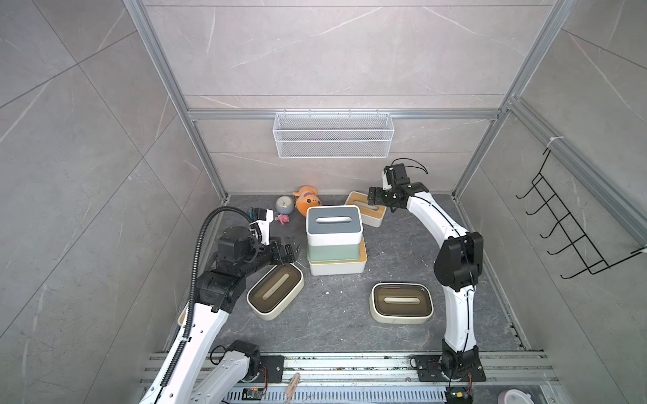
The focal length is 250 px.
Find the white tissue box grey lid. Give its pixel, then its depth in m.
(335, 224), 0.799 m
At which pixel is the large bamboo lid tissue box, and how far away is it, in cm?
(339, 267), 91.3 cm
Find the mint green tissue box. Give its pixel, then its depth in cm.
(317, 253), 86.0 cm
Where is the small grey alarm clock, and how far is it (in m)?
(284, 204), 1.133 m
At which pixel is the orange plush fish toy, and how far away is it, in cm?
(306, 197), 108.2 cm
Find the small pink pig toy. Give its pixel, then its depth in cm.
(283, 219), 110.1 cm
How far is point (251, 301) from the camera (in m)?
0.823
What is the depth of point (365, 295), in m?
0.905
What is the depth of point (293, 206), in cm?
113.2
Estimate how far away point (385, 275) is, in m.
0.955
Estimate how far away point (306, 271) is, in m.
0.963
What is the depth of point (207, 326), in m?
0.435
